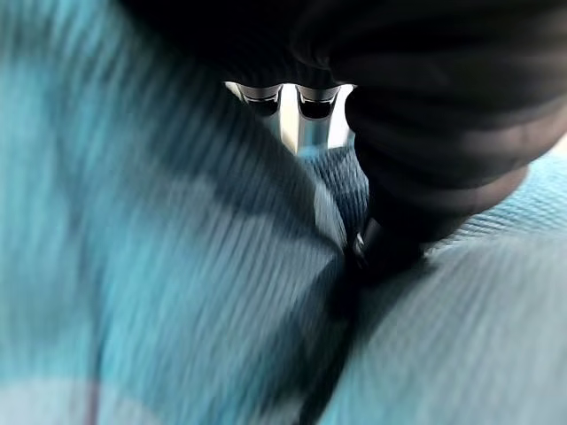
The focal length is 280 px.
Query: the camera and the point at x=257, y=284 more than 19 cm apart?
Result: no
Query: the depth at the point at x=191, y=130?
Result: roughly 6.7 cm
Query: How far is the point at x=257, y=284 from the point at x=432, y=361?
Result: roughly 4.6 cm
